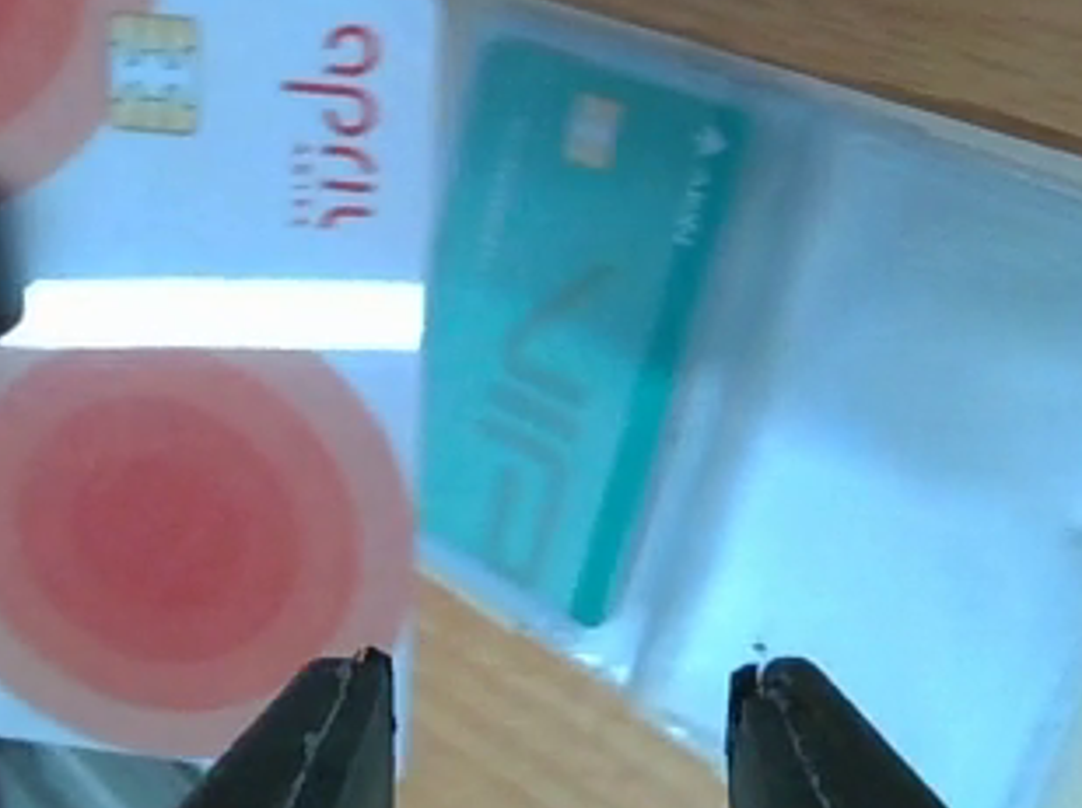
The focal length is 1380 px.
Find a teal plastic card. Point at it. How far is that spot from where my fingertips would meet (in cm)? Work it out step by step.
Where the fingertips would meet: at (559, 729), depth ~ 9.5 cm
Teal plastic card: at (597, 173), depth ~ 22.1 cm
Ahead = object depth - fingertip depth = 22.1 - 9.5 = 12.6 cm
Right of the fingertips ~ 0.7 cm
Down from the fingertips ~ -4.5 cm
Straight-line distance = sqrt(ahead**2 + right**2 + down**2) = sqrt(12.6**2 + 0.7**2 + (-4.5)**2) = 13.4 cm
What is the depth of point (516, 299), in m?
0.231
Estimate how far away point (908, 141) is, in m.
0.192
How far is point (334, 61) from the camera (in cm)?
12.8
